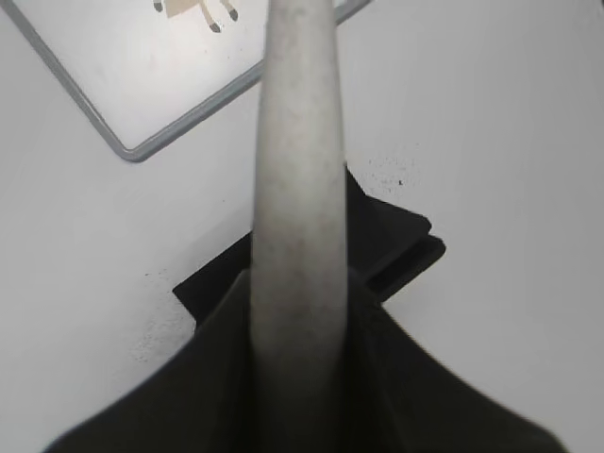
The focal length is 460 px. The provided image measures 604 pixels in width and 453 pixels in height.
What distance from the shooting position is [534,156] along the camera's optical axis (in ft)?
1.211

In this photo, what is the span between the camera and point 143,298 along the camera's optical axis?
1.116 feet

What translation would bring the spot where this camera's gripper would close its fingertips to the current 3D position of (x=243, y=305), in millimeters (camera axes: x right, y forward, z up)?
(-12, -25, 5)

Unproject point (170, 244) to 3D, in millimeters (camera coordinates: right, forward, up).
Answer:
(-97, 338, -26)

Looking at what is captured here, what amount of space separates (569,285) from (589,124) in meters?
0.133

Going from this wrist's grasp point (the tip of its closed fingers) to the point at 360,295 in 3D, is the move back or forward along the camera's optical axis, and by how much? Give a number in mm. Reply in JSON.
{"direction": "back", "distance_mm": 20}

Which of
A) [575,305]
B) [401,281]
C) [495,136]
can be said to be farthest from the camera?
[575,305]

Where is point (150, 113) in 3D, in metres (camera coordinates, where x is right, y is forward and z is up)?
(-0.105, 0.319, 0.066)

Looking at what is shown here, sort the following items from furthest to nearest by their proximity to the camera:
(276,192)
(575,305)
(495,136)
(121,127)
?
(575,305)
(495,136)
(121,127)
(276,192)

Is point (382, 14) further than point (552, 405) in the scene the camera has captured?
No

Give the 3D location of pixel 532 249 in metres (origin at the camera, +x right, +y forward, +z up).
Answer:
(0.187, 0.381, -0.033)

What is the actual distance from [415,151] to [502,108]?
7.6 cm

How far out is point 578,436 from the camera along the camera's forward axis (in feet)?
1.356

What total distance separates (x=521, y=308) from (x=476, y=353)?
5.3 cm

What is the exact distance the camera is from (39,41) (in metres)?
0.305

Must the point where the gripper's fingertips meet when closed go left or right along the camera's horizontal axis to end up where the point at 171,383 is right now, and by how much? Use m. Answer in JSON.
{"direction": "left", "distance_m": 0.019}

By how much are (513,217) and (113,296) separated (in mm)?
314

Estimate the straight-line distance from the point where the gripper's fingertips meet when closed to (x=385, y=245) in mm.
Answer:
142

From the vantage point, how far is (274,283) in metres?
0.081

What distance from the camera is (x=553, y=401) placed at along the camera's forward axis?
0.404 meters

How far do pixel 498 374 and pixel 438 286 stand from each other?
97mm

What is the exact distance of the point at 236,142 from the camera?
33.5cm

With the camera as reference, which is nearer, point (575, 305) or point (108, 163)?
point (108, 163)

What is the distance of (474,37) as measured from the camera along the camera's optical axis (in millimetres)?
349

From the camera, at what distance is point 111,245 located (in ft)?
1.089

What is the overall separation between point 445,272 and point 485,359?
85 mm

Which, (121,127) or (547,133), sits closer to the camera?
(121,127)
